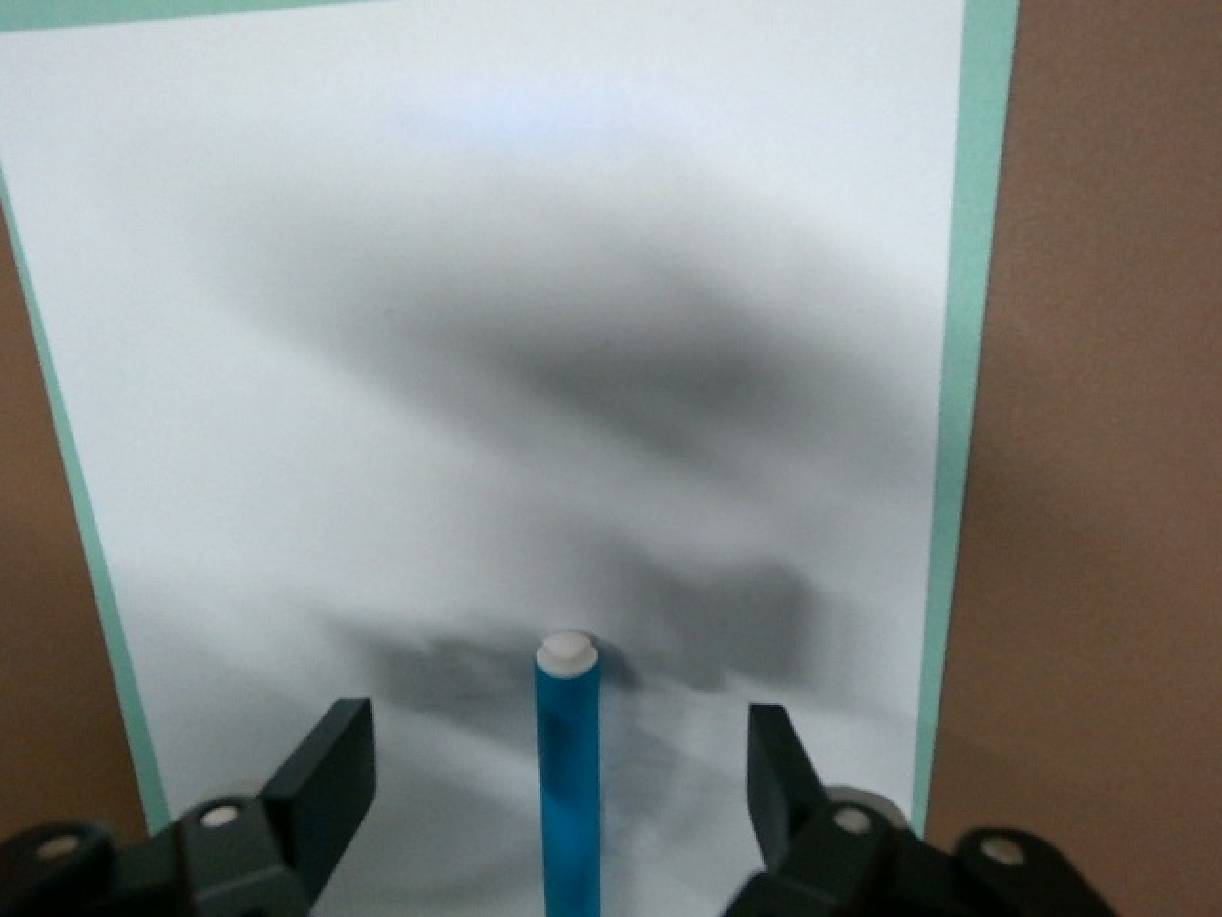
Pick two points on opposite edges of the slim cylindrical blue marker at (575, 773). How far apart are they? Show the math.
Actual span: about 1.5 cm
Endpoints: (539, 773), (600, 773)
Apparent span = 600 - 539 = 61 px
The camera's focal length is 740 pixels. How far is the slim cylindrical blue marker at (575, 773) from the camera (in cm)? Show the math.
Distance = focal length * actual span / apparent span = 740 * 1.5 / 61 = 18.2 cm
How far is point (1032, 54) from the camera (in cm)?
14.9
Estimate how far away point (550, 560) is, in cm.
18.4
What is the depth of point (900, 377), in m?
0.166
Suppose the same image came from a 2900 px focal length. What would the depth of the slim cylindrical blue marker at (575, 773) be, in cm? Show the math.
Distance = focal length * actual span / apparent span = 2900 * 1.5 / 61 = 71.3 cm
